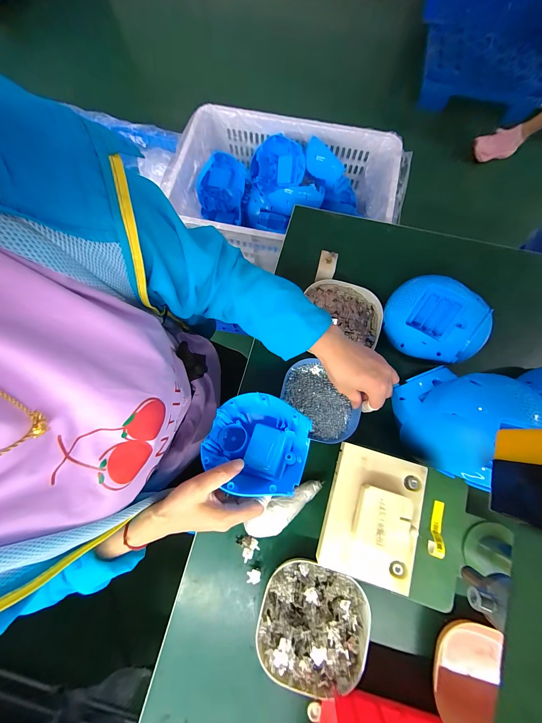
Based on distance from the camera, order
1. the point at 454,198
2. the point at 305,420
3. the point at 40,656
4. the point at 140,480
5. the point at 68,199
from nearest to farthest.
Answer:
1. the point at 68,199
2. the point at 140,480
3. the point at 305,420
4. the point at 40,656
5. the point at 454,198

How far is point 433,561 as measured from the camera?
333 millimetres

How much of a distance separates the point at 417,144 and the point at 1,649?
10.184 feet

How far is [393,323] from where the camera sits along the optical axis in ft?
1.383

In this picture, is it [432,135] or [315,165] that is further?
[432,135]

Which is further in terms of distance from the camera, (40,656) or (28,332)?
(40,656)

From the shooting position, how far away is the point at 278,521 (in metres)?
0.371

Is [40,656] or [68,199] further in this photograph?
[40,656]

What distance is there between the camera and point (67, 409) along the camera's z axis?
211 mm

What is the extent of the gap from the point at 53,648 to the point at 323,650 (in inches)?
51.44

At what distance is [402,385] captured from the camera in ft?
1.358

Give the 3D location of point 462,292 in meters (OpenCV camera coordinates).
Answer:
(0.277, -0.100, 0.373)

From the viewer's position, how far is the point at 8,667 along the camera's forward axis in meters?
0.907

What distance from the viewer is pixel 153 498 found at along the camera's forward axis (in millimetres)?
326

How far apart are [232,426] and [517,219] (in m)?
1.809

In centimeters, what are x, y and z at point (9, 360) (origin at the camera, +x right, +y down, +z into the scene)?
(-17.0, 0.0, 16.9)

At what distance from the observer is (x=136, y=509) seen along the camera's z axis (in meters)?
0.302

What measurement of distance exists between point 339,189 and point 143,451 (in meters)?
0.800

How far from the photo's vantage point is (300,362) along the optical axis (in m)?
0.435

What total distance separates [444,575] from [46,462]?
1.500 feet

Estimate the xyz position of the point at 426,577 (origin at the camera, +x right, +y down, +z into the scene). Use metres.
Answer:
(0.197, 0.273, 0.327)

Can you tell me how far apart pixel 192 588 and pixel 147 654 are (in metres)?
0.528

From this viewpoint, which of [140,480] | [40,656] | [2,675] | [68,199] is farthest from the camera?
[40,656]
